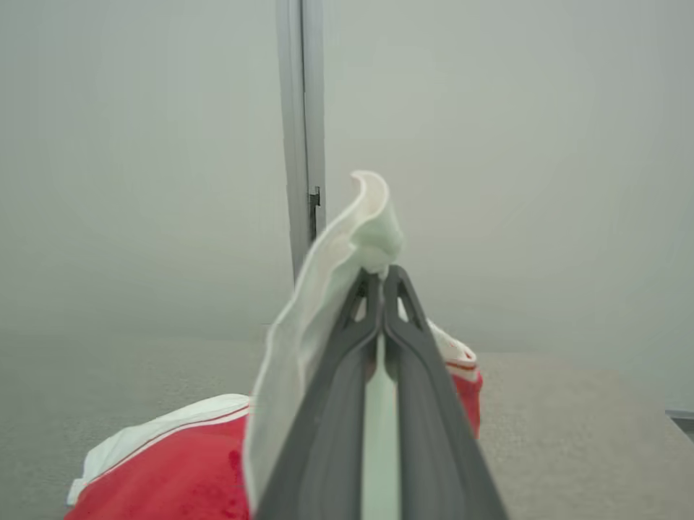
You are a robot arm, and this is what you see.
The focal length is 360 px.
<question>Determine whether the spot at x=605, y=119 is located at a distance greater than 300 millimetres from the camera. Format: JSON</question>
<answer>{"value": true}</answer>
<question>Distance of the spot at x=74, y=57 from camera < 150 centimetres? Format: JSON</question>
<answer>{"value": true}</answer>
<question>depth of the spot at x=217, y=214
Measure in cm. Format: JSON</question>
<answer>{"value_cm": 67.3}</answer>
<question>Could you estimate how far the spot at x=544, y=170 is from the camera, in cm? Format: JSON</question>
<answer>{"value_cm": 56.2}</answer>
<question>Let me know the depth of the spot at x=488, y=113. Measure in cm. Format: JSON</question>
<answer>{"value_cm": 54.5}</answer>
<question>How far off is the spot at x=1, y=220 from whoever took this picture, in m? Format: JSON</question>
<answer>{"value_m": 0.744}</answer>
